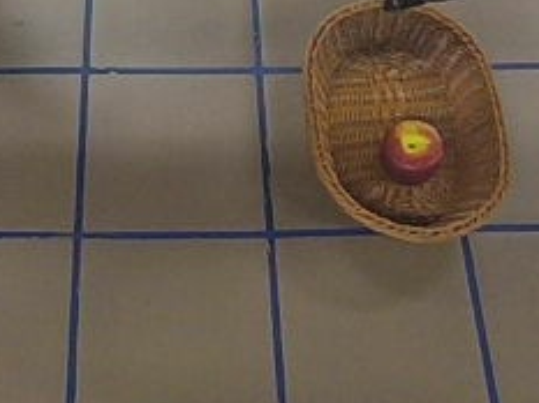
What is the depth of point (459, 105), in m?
1.114
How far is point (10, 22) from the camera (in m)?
1.226
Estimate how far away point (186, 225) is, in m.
1.070
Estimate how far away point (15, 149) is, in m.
1.124
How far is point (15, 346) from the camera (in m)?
0.999
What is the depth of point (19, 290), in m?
1.030
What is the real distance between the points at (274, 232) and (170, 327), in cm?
17.6
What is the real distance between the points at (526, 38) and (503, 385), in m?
0.491
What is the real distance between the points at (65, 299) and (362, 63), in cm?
50.6
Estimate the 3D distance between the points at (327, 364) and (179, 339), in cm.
17.3
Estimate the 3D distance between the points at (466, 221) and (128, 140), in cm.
43.2
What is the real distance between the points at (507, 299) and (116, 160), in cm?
50.9
